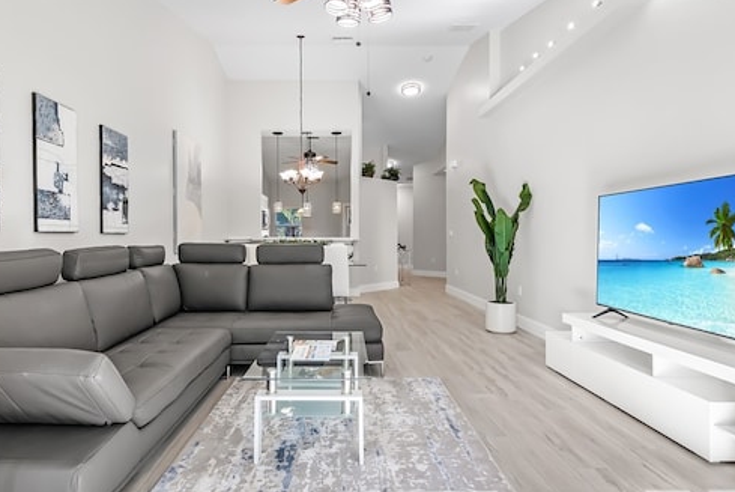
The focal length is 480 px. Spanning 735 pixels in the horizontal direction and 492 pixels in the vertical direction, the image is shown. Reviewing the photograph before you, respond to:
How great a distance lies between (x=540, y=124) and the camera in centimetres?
507

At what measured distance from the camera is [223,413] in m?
2.83

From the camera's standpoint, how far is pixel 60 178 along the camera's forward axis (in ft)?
10.2

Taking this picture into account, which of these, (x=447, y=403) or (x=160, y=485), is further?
(x=447, y=403)

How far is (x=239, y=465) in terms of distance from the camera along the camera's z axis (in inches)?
86.5

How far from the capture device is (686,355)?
2.60m

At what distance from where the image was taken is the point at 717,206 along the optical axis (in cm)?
271

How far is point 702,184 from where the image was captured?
2814mm

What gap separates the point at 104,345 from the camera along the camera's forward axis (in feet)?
9.08

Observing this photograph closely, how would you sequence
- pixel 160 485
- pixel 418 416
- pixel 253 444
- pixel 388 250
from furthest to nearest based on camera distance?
pixel 388 250 → pixel 418 416 → pixel 253 444 → pixel 160 485

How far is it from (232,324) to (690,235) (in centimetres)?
303

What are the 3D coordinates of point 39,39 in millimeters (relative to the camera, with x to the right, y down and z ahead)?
(-2120, -1331, 2897)

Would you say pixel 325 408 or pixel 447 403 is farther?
pixel 447 403

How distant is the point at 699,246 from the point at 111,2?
4.60 m

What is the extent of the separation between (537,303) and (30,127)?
4.70 metres

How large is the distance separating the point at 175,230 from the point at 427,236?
7.92 m

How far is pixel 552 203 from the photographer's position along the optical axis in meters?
4.82

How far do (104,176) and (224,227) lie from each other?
12.1 feet

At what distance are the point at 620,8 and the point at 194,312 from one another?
4.07 m

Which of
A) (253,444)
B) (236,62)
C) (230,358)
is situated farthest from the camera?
(236,62)

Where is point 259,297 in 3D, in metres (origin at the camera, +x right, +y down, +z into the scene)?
(-0.96, 0.45, 4.12)

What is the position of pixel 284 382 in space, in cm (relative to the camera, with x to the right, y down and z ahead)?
(-43, 70, 242)

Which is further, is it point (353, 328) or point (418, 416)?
point (353, 328)
